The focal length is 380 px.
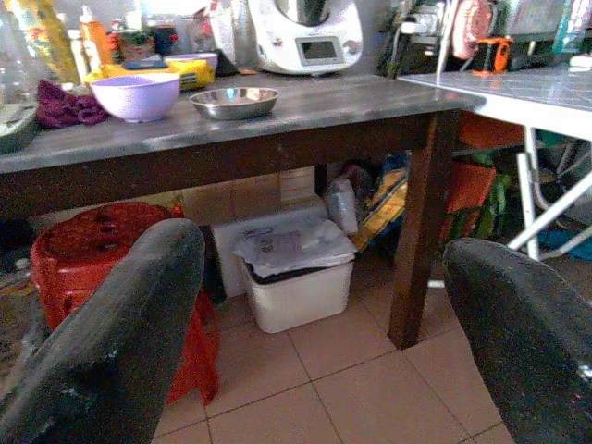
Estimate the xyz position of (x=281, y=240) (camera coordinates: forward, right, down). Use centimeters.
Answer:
(112.4, -5.5, 5.9)

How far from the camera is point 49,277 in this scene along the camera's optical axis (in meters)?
0.73

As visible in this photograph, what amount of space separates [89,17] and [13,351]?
33.47 inches

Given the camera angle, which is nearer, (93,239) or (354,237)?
(93,239)

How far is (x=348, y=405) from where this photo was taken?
938 millimetres

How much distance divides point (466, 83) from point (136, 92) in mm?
719

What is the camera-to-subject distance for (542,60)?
3.460 feet

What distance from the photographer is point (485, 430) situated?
874 millimetres

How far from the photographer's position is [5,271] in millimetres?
915

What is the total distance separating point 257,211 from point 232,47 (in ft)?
1.61

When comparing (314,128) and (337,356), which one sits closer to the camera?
(314,128)

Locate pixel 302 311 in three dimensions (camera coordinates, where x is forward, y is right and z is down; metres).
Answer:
(1.139, 0.006, 0.277)

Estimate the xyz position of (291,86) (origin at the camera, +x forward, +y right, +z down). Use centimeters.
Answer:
(86.8, -1.9, -31.1)

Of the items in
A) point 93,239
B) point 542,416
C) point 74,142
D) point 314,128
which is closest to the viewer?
point 542,416

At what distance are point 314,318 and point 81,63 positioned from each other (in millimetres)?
949

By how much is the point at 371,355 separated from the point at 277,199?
1.810 feet

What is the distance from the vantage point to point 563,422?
0.201ft

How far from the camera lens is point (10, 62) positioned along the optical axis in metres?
0.91

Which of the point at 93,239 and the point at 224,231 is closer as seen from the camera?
the point at 93,239

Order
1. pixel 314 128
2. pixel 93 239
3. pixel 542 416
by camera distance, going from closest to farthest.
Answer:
pixel 542 416 → pixel 314 128 → pixel 93 239

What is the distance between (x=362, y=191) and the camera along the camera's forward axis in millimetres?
1204

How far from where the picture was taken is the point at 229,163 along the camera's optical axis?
0.61 meters

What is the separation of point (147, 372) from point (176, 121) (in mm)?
610
